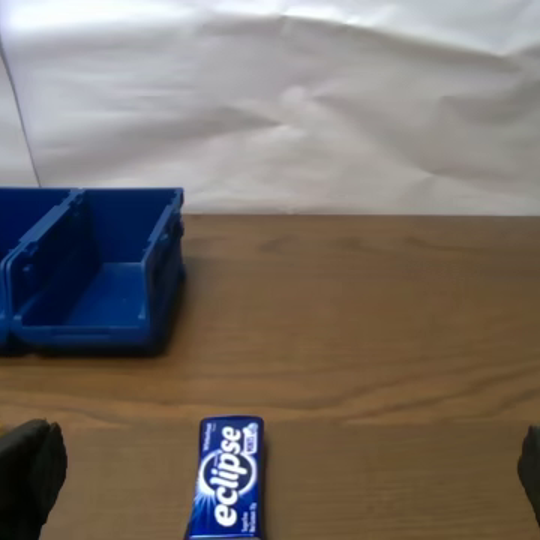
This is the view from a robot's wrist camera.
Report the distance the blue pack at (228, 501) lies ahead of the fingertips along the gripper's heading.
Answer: 92 mm.
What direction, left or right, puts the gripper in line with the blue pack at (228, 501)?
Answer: Left.
